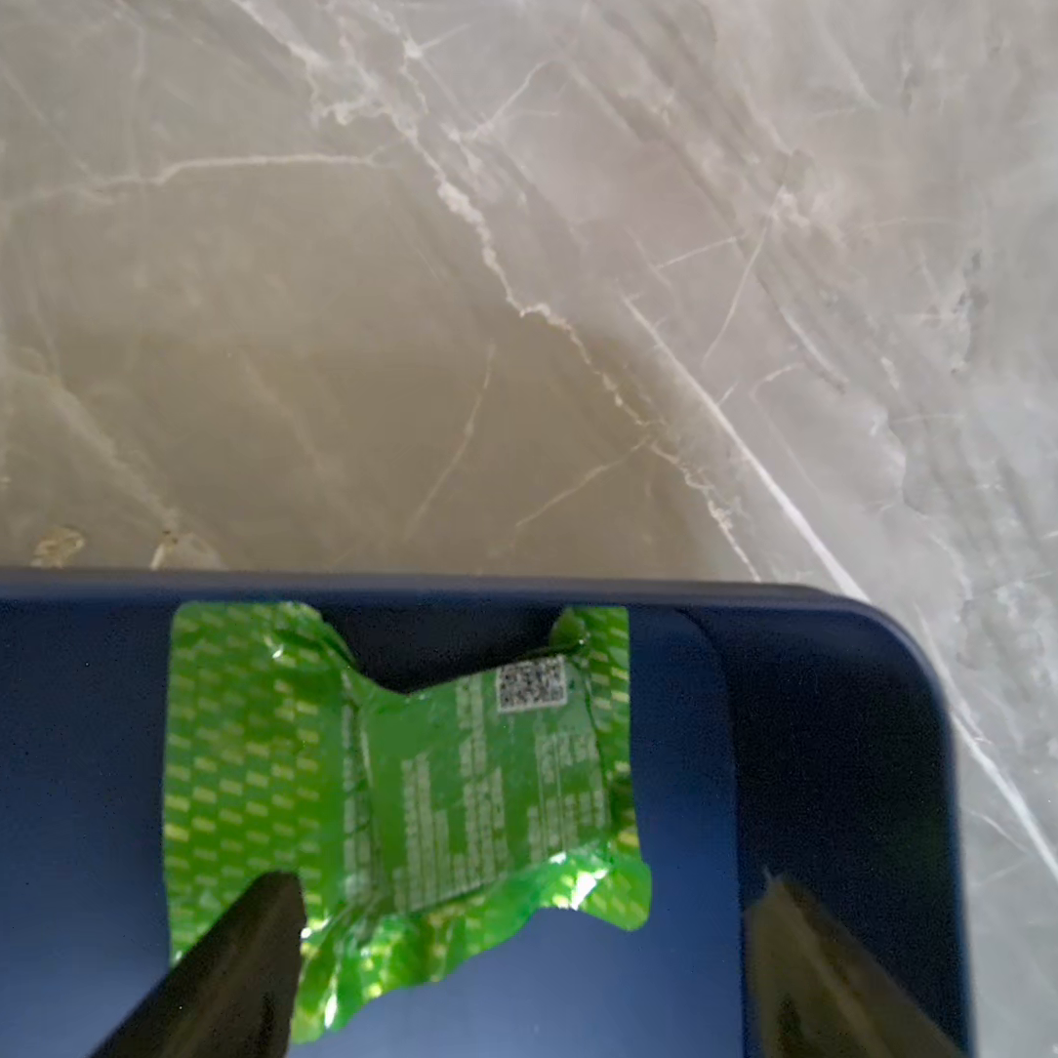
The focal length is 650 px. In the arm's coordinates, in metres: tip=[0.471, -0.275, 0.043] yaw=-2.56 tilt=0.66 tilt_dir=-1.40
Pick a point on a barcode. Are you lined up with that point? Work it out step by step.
Barcode: pixel (532, 684)
Where the gripper would land if lowered vertically: (483, 870)
Gap right in the picture ~ 0.009 m
Gap up in the picture ~ 0.030 m
Picture right, in the arm's axes = (cos(yaw), sin(yaw)) = (cos(-2.56), sin(-2.56)) = (-0.836, -0.549)
Picture up, in the arm's axes = (-sin(yaw), cos(yaw)) = (0.549, -0.836)
Move = gap right * picture right + gap up * picture up = 0.009 * (-0.836, -0.549) + 0.030 * (0.549, -0.836) = (0.009, -0.030) m
Target = tip + move = (0.471, -0.275) + (0.009, -0.030) = (0.480, -0.305) m
Distance to move = sqrt(0.009**2 + (-0.030)**2) = 0.031 m
Lined up (within 0.02 m)? 0.031 >= 0.02, so no
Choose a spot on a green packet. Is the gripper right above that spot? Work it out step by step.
Green packet: pixel (441, 806)
Where the gripper would land if lowered vertically: (483, 870)
Gap right in the picture ~ -0.007 m
Gap up in the picture ~ 0.011 m
Picture right, in the arm's axes = (cos(yaw), sin(yaw)) = (cos(-2.56), sin(-2.56)) = (-0.836, -0.549)
Picture up, in the arm's axes = (-sin(yaw), cos(yaw)) = (0.549, -0.836)
Move = gap right * picture right + gap up * picture up = -0.007 * (-0.836, -0.549) + 0.011 * (0.549, -0.836) = (0.012, -0.005) m
Target = tip + move = (0.471, -0.275) + (0.012, -0.005) = (0.483, -0.280) m
Distance to move = sqrt(0.012**2 + (-0.005)**2) = 0.013 m
Lined up (within 0.02 m)? 0.013 < 0.02, so yes
